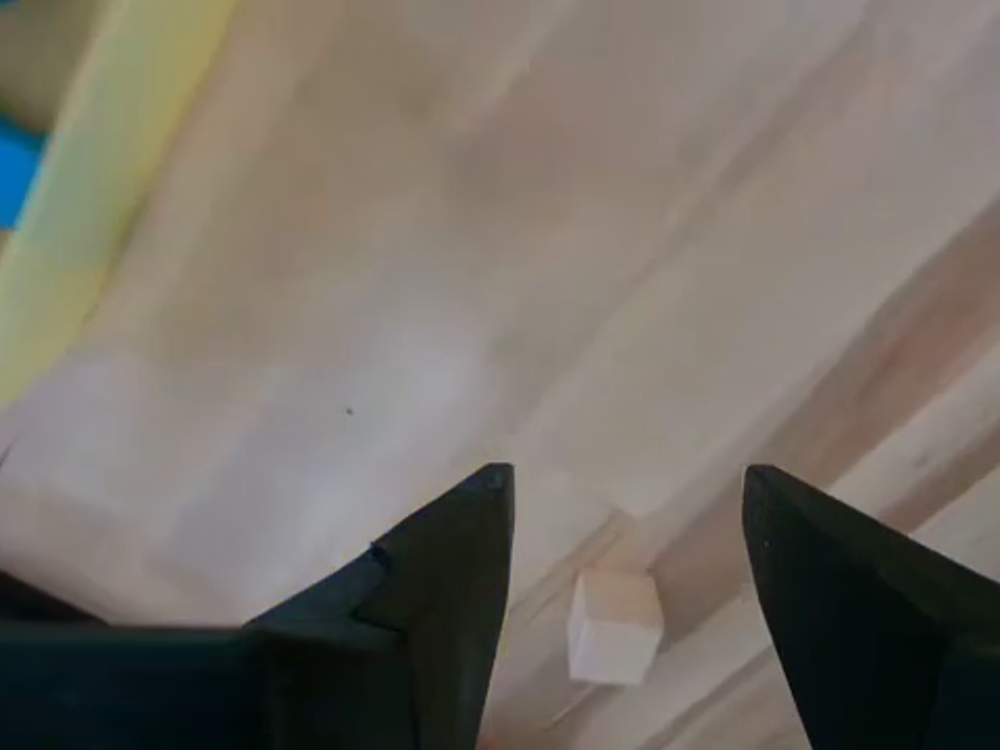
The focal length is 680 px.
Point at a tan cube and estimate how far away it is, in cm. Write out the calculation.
Position in the image: (613, 626)
Opposite edges: (610, 683), (620, 573)
Apparent size = √((620 − 610)² + (683 − 573)²) = 110 px
Physical size ≈ 4.0 cm
Distance from the camera = focal length × physical size / apparent size = 680 × 4.0 / 110 = 24.7 cm
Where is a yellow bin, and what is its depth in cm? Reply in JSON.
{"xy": [55, 251], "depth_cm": 15.6}
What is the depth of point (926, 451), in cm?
24.7
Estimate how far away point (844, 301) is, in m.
0.220
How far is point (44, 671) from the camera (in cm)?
3.4
